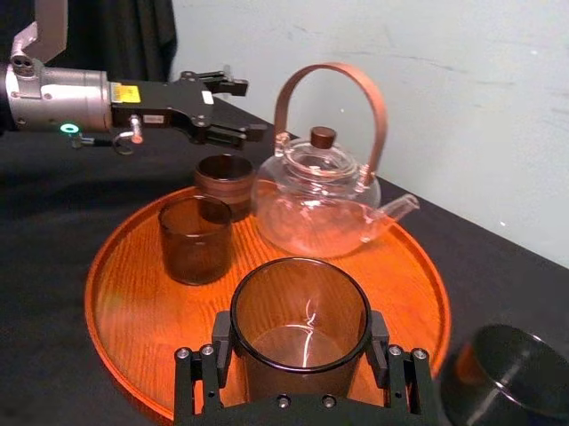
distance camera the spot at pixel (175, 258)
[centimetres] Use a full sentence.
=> From the viewpoint of this photo, the spot at pixel (175, 258) is 31.0 cm away.
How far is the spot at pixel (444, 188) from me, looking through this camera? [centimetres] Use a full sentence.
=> From the viewpoint of this photo, the spot at pixel (444, 188) is 50.0 cm away.
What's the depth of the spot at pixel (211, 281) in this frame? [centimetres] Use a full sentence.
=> The spot at pixel (211, 281) appears at a camera distance of 32.8 cm.
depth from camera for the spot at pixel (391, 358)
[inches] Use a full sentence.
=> The z-distance from the camera to the spot at pixel (391, 358) is 6.0 in.
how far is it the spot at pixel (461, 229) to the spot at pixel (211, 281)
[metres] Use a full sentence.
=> The distance of the spot at pixel (461, 229) from the spot at pixel (211, 281) is about 0.329 m.
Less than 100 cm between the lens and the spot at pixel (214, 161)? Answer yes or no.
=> Yes.
